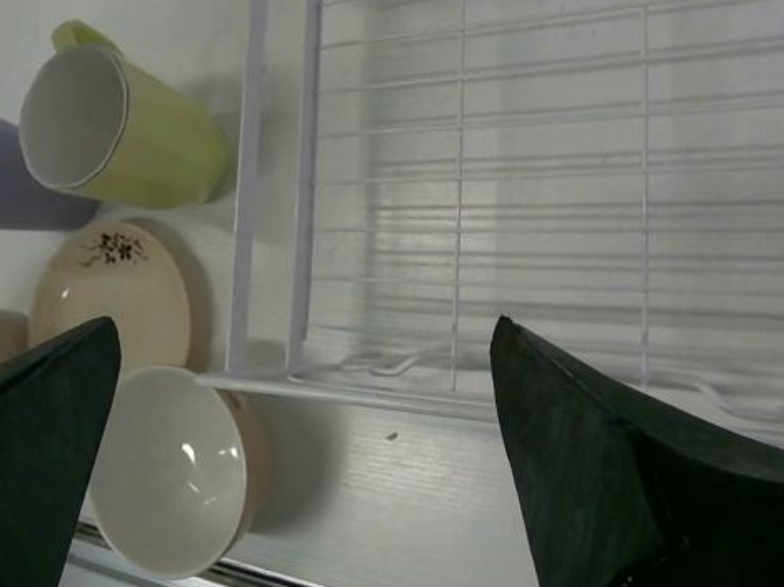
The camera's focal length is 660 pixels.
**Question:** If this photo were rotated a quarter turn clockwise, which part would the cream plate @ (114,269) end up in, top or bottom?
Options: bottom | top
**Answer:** top

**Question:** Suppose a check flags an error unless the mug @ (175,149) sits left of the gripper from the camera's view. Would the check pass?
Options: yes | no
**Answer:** yes

